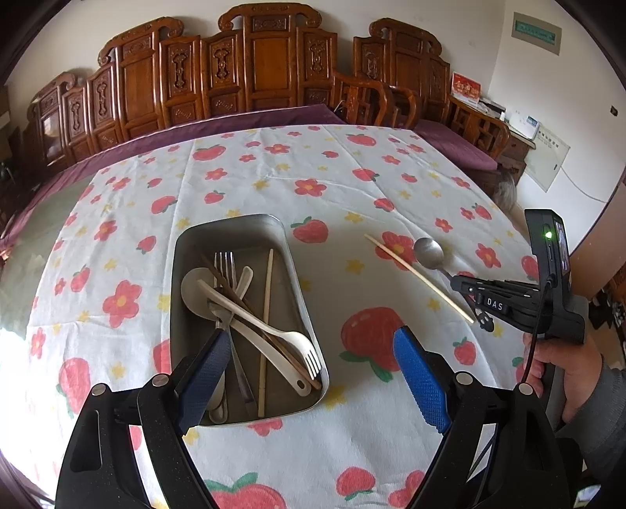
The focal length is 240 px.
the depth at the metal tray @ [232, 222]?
10.4 inches
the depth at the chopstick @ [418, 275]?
11.7 inches
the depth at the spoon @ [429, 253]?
12.6 inches
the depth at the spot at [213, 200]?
14.5 inches
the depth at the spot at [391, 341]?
9.5 inches
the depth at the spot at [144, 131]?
35.1 inches
